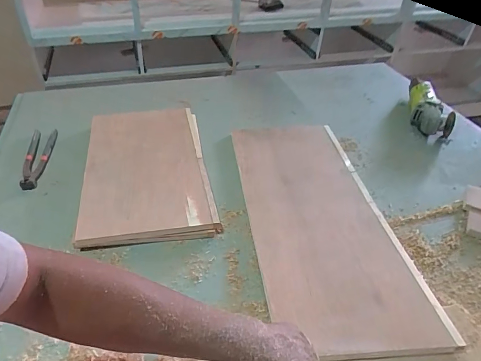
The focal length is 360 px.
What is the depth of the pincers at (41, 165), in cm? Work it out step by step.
Edges: (54, 129), (31, 189)
True size across the line of sight ≈ 14.9 cm
Size in pixels = √((54 − 31)² + (189 − 129)²) = 64 px
Depth = focal length × true size ÷ size in pixels = 360 × 14.9 ÷ 64 = 83.8 cm
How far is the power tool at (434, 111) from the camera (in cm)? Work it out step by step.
Edges: (409, 86), (449, 135)
True size across the line of sight ≈ 18.7 cm
Size in pixels = √((449 − 409)² + (135 − 86)²) = 63 px
Depth = focal length × true size ÷ size in pixels = 360 × 18.7 ÷ 63 = 106.9 cm
